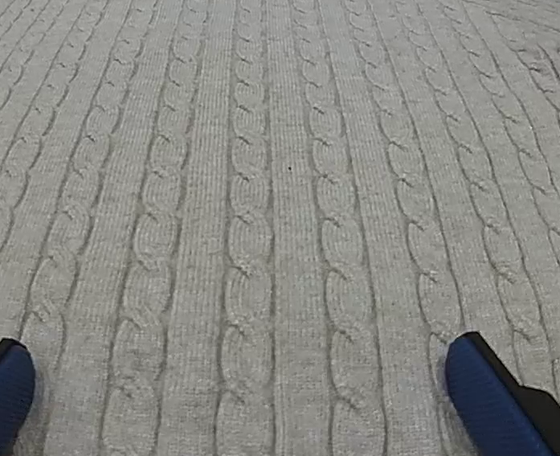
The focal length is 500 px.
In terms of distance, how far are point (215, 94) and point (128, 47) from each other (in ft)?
0.203

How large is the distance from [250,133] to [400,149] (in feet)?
0.180

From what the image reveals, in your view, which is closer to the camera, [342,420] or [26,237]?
[342,420]

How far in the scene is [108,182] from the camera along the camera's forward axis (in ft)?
0.513

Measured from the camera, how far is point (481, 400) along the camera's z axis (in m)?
0.097

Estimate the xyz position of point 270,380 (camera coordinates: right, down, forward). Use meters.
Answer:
(-0.002, 0.037, 0.117)

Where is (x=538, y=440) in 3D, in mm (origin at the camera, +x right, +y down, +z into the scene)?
(47, 38, 74)

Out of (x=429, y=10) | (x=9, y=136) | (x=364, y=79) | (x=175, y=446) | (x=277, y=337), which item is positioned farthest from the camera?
(x=429, y=10)

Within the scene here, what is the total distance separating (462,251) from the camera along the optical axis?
0.477ft

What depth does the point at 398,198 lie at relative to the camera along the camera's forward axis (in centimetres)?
16.0

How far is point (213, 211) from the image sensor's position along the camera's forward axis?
15.1cm

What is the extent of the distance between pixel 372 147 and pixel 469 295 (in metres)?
0.066

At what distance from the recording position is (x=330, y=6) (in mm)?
255

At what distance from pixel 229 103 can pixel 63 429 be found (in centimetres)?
13.4

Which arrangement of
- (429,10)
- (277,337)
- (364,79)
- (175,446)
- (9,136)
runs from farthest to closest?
(429,10) → (364,79) → (9,136) → (277,337) → (175,446)

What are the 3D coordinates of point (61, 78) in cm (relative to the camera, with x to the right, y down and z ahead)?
(-9.7, -6.6, 19.7)

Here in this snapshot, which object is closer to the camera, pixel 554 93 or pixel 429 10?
pixel 554 93

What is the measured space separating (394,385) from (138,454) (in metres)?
0.064

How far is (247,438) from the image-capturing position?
10.7 cm

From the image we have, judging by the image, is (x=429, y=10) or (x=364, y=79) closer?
(x=364, y=79)

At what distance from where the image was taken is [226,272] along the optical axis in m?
0.137

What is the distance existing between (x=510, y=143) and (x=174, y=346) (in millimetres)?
148

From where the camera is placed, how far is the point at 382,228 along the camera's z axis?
150 millimetres
